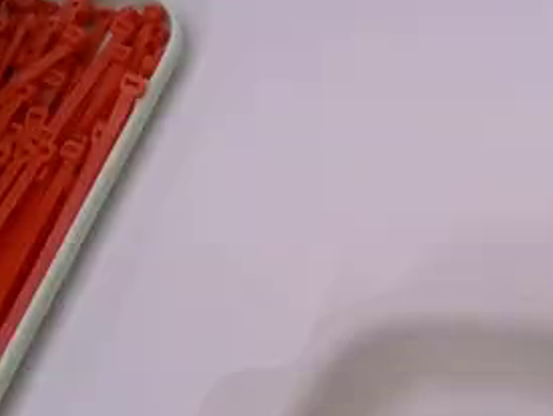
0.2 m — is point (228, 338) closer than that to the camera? no
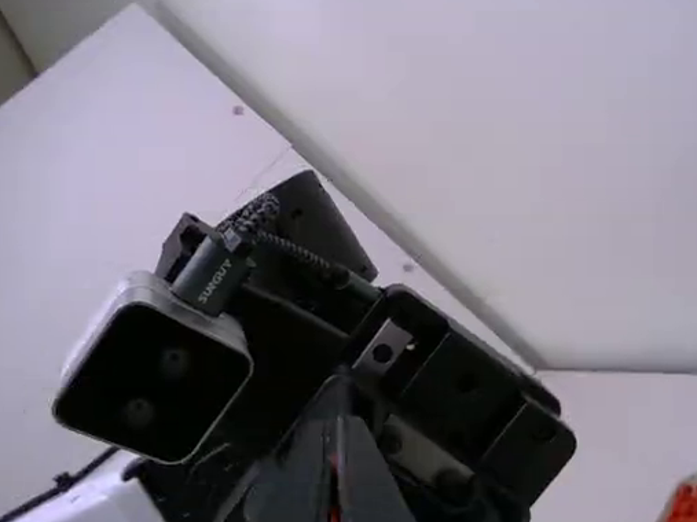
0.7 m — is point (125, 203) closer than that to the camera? no
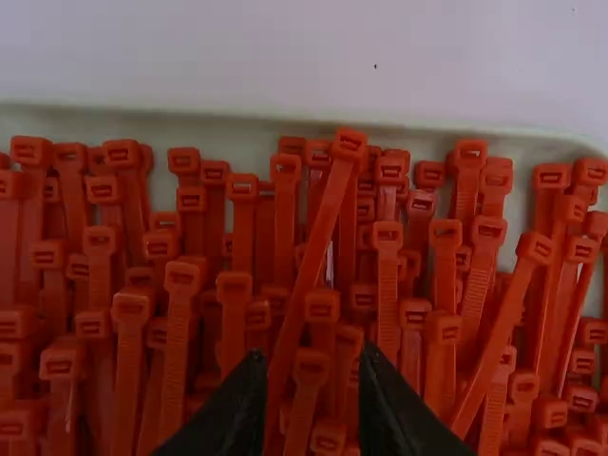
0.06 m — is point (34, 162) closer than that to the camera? no
